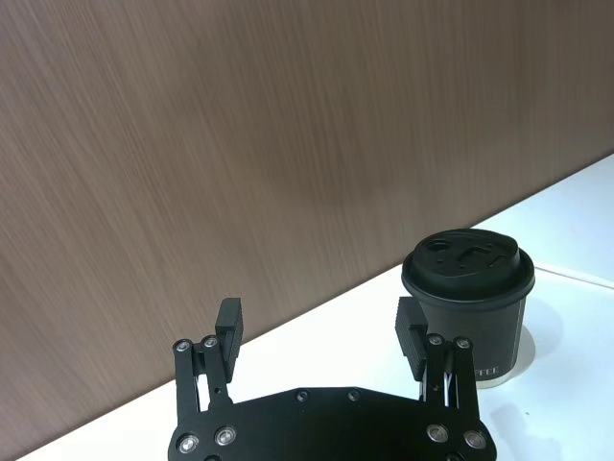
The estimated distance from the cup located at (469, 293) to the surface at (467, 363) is 11 centimeters.
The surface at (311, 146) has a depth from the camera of 39 centimeters.
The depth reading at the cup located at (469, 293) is 25 centimeters.
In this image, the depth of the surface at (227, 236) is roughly 38 centimeters.
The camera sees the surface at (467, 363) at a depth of 15 centimeters.
